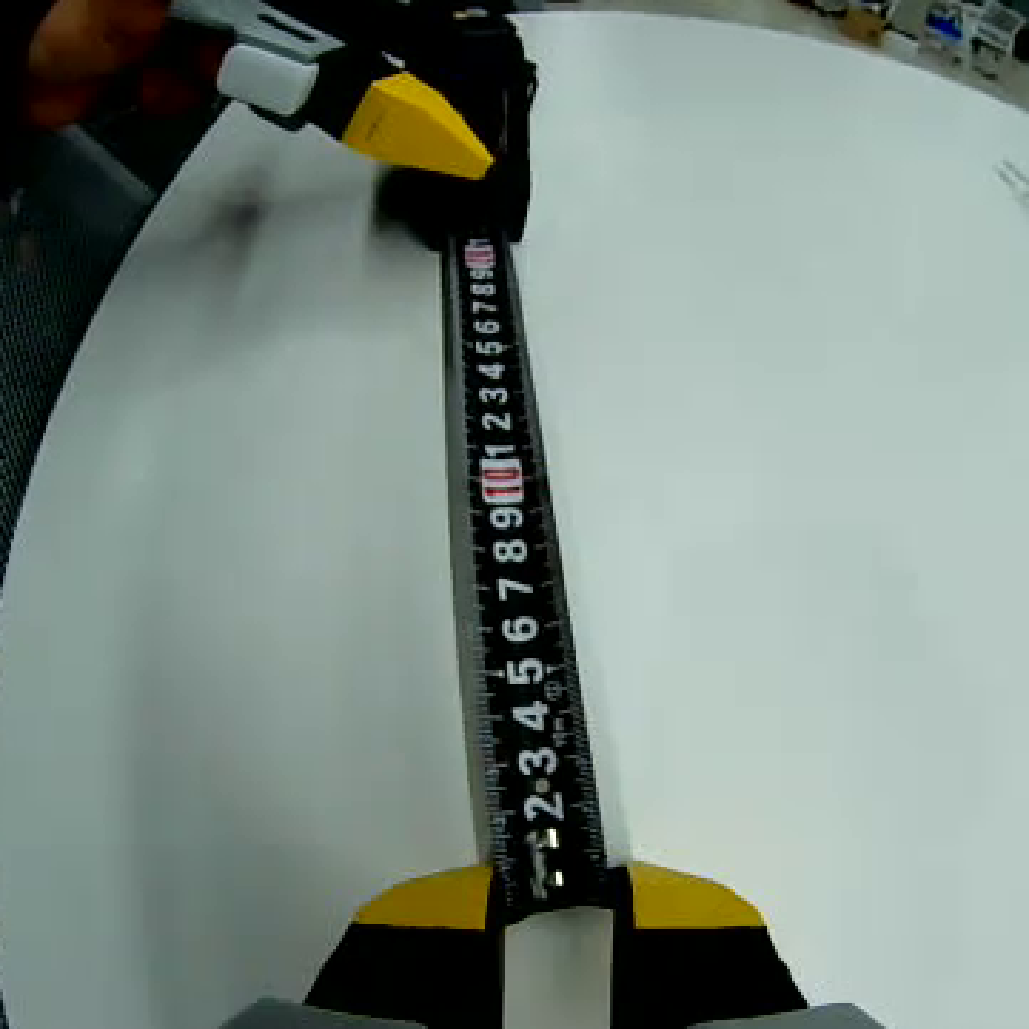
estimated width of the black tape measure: 0.024 m
